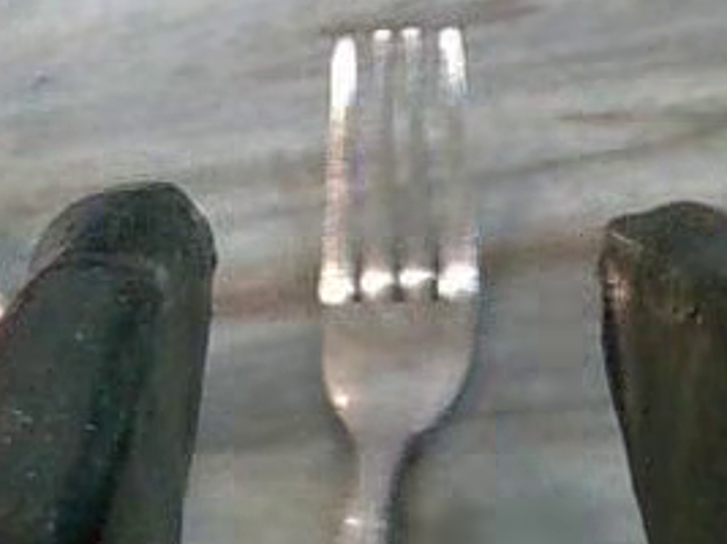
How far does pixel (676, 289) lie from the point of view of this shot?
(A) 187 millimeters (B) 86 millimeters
B
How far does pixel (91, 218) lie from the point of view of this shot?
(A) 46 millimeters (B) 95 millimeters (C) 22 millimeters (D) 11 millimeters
B
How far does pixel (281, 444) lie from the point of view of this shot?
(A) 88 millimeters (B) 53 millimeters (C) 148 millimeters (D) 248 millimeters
C
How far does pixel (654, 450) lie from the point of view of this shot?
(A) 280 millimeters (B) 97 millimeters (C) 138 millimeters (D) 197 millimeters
B
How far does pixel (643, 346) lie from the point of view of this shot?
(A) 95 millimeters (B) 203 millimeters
A
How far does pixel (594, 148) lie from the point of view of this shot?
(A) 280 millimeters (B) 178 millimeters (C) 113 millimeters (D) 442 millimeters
B
